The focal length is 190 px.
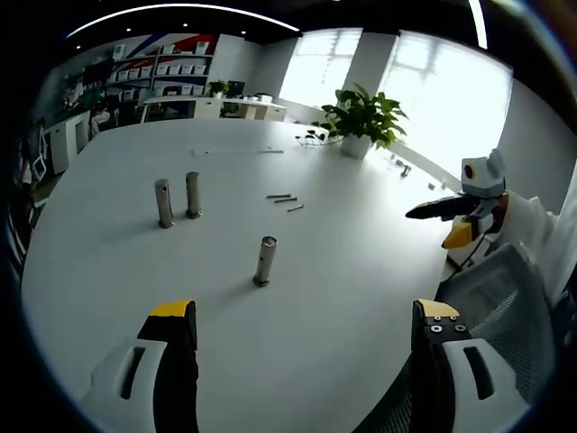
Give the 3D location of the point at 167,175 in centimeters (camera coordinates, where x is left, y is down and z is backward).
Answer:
(27.5, -9.4, -31.6)

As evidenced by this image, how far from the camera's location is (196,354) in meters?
0.118

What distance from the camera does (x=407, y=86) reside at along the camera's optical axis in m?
1.798

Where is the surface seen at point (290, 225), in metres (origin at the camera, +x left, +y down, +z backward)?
(0.016, 0.008, -0.300)

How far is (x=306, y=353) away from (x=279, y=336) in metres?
0.031

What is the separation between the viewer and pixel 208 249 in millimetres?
216

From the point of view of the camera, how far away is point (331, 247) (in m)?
0.285

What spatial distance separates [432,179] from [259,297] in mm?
1829

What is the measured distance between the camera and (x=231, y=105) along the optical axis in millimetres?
3455

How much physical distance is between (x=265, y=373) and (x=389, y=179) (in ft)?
2.699

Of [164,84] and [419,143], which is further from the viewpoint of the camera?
[164,84]

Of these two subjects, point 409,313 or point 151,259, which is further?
point 409,313

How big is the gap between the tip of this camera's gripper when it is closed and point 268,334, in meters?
0.073

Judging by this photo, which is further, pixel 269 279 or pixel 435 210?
pixel 435 210

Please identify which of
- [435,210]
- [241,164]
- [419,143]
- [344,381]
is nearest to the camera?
[344,381]

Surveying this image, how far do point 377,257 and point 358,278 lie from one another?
7.1 centimetres

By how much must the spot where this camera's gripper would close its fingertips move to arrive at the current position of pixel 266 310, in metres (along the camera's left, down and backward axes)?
(0.039, 0.032, -0.062)

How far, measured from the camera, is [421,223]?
18.84 inches

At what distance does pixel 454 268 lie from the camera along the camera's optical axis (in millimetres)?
1787

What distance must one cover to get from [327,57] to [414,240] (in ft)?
12.392

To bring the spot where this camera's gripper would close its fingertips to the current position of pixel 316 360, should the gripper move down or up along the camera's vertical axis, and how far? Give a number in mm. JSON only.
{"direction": "down", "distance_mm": 73}

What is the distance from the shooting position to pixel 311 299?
203 millimetres

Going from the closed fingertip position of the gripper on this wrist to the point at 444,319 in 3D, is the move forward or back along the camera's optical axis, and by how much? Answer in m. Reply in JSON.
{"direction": "back", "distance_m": 0.046}

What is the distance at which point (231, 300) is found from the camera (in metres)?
0.174

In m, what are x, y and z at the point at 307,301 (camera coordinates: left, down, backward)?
(-0.008, 0.090, -0.200)

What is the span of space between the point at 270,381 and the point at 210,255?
0.509 feet

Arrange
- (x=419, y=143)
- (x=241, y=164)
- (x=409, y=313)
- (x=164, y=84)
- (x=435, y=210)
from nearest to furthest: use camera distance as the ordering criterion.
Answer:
(x=409, y=313) → (x=435, y=210) → (x=241, y=164) → (x=419, y=143) → (x=164, y=84)
